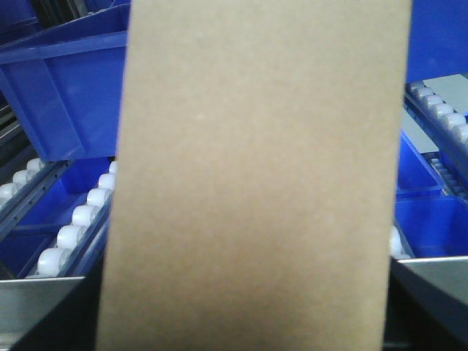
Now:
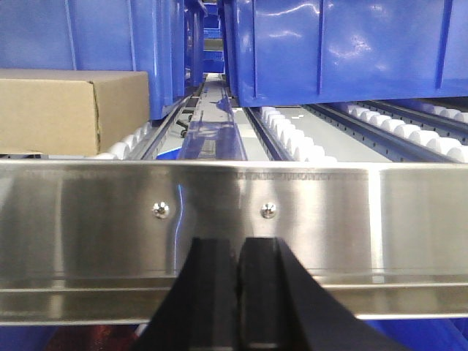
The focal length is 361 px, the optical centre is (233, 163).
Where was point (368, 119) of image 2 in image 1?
[441, 113]
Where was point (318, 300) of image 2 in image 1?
on the gripper
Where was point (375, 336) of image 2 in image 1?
on the gripper
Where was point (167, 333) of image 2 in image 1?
on the gripper
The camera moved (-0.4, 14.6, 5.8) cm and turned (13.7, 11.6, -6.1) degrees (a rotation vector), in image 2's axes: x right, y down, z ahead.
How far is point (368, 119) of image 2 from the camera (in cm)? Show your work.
Same point in image 1: (441, 113)
Lens distortion: small
Without the rotation = (441, 113) rotated by (-13.7, -11.6, 6.1) degrees = (352, 217)
Disparity in y = 217 − 119 = 98 px
Pixels from centre = 217 − 163 = 54 px
Depth = (focal length × move down − pixels from centre × move ahead) / disparity = (361 × 14.6 − 54 × 5.8) / 98 = (5270.6 − 313.2) / 98 = 4957.4 / 98 = 50.6 cm
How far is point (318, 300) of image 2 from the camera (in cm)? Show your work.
Same point in image 1: it moves with the camera, so can't triangulate
Estimated depth ≈ 7.7 cm
